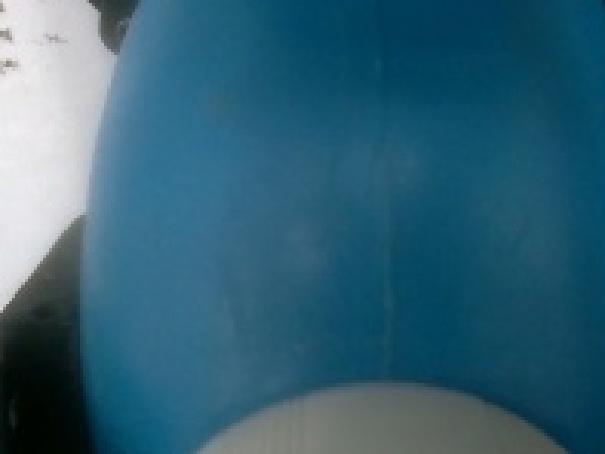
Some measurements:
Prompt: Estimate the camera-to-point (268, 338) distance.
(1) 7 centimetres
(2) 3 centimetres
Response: 1

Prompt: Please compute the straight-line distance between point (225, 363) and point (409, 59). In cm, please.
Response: 4 centimetres.

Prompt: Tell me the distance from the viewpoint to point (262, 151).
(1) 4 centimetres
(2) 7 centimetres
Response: 2

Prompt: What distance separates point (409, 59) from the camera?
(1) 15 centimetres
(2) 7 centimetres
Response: 2

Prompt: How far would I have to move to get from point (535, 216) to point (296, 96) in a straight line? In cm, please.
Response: 3 centimetres.

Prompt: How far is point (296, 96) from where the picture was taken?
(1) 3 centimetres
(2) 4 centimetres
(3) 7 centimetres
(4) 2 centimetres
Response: 3

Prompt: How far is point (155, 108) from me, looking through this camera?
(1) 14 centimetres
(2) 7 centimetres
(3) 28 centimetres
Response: 2

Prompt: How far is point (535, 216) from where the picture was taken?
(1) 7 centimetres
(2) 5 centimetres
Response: 1

